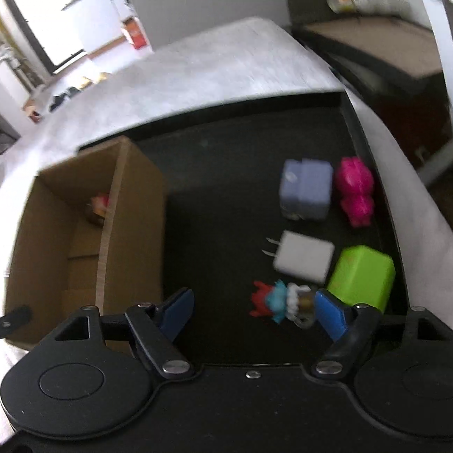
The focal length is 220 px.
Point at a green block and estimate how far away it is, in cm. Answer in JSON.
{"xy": [363, 275], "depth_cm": 14.2}
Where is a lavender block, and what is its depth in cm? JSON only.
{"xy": [304, 188], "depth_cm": 17.4}
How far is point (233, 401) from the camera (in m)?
0.041
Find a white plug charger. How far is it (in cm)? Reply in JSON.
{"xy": [304, 261], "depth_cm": 17.5}
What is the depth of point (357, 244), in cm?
18.4
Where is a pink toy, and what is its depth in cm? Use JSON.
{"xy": [354, 190], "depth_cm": 17.3}
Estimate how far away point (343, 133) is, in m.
0.206
